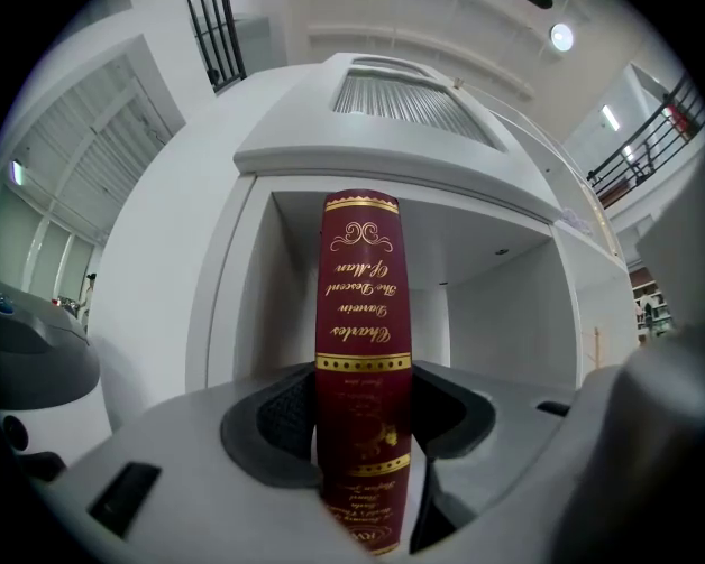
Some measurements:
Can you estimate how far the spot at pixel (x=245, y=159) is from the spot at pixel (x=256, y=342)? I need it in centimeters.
11.9 centimeters

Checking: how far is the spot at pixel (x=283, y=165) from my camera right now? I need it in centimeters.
9.4 centimeters

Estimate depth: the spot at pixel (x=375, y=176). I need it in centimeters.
10.0 centimeters

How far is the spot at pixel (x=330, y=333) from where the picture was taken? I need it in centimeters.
9.1 centimeters

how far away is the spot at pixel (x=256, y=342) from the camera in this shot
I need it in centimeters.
8.8 centimeters

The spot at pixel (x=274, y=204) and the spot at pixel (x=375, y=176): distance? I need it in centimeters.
6.9 centimeters

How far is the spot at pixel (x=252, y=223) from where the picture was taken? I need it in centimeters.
8.6 centimeters

